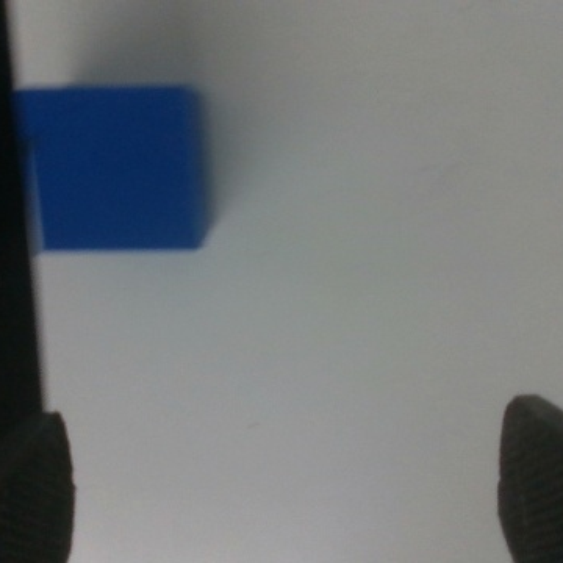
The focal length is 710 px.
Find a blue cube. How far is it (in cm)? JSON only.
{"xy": [114, 166], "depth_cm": 20.5}
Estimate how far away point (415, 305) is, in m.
0.273
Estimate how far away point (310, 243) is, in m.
0.270
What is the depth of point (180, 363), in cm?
28.1
